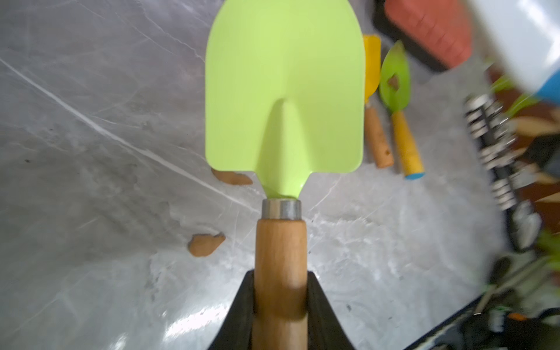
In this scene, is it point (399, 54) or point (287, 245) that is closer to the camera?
point (287, 245)

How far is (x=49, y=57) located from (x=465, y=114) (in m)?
0.620

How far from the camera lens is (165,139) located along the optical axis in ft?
0.606

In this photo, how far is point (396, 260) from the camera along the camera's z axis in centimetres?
27.2

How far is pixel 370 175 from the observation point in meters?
0.277

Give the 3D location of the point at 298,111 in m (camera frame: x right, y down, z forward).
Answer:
(0.009, -0.026, 0.087)

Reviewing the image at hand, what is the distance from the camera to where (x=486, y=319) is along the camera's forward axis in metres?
0.317

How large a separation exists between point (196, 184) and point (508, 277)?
0.556m

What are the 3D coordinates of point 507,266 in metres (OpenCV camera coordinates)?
(0.427, 0.163, 0.364)

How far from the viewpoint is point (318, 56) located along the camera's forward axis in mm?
85

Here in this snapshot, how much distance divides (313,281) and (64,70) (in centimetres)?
24.4

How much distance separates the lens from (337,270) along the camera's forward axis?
0.235m

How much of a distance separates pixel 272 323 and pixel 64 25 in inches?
10.53

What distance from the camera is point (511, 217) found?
0.402 metres

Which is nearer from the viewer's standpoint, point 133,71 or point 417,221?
point 133,71

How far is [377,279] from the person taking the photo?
10.04 inches

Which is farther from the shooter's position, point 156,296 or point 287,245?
point 156,296
